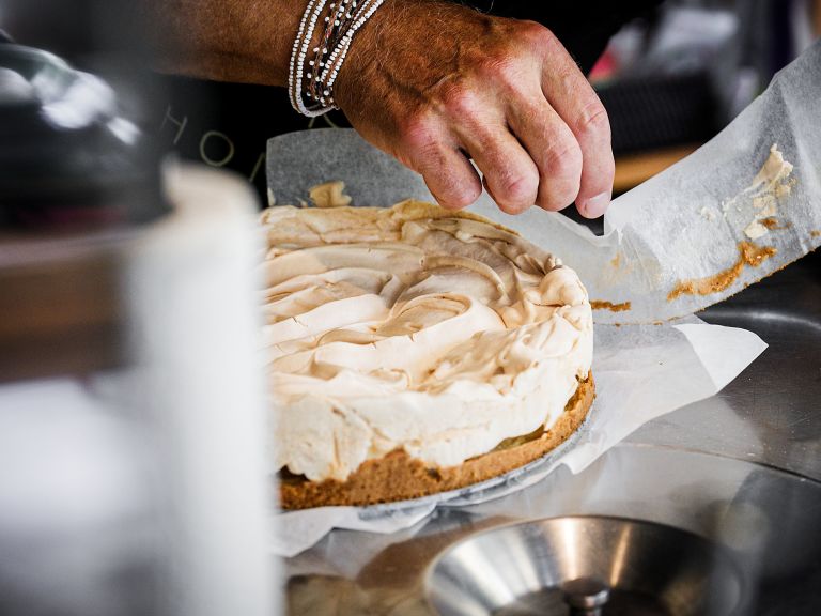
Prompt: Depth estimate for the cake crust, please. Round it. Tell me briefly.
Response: Maybe 0.88 metres.

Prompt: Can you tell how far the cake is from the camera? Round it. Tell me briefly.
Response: Roughly 0.94 metres.

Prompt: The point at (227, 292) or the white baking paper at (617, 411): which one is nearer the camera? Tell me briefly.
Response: Going with the point at (227, 292).

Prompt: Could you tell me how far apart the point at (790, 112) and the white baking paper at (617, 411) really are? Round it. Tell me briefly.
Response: About 0.32 metres.

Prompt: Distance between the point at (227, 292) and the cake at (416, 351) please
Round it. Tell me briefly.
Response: Best guess: 0.37 metres.

